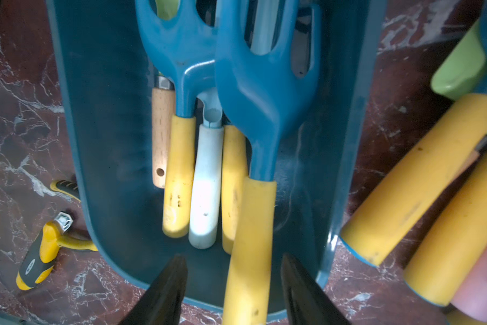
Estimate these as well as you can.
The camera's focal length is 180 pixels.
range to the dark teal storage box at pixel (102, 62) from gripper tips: 14.8 centimetres
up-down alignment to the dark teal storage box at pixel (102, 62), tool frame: 8.7 centimetres up
